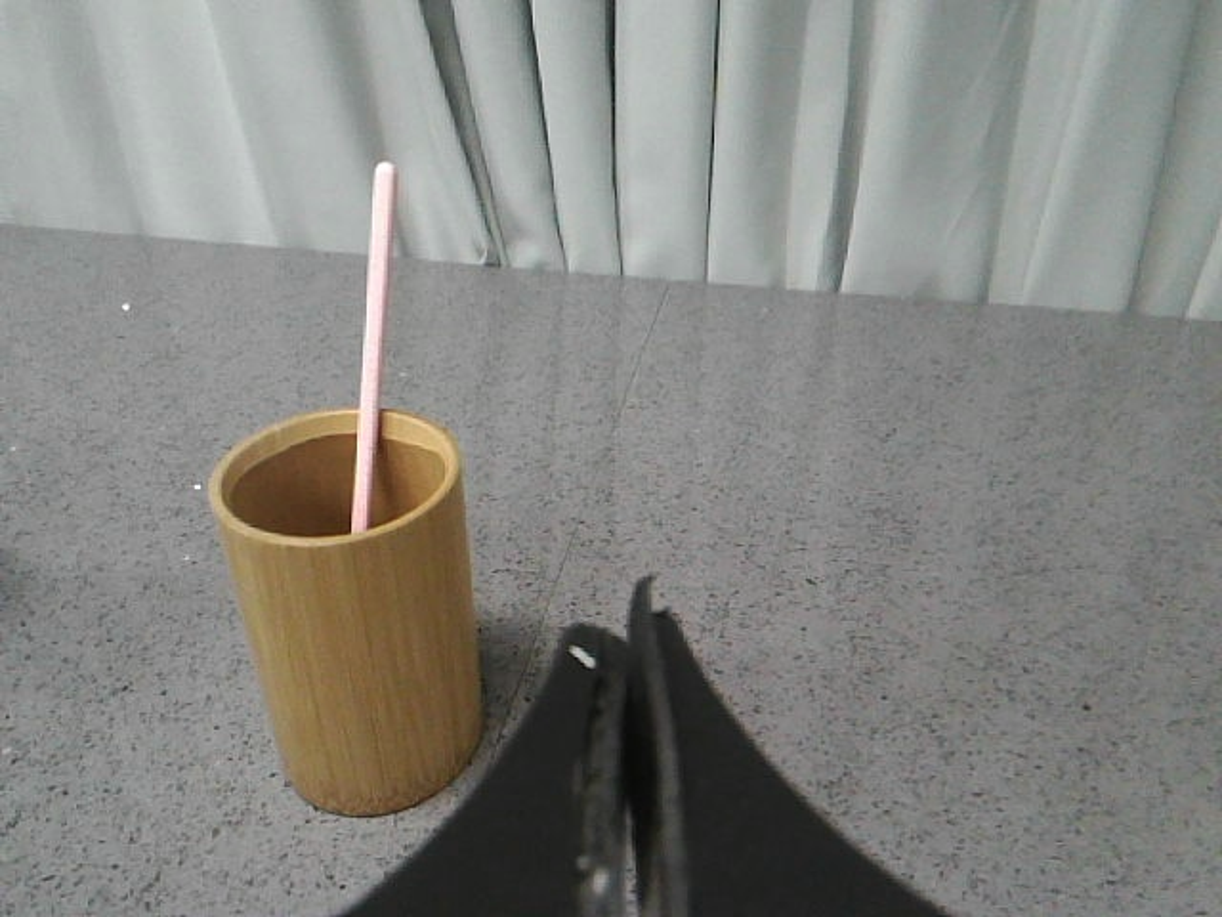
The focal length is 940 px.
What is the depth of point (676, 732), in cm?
8.6
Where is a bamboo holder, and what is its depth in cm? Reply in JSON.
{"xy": [358, 619], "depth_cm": 30.4}
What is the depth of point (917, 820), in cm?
35.2
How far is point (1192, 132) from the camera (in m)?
0.652
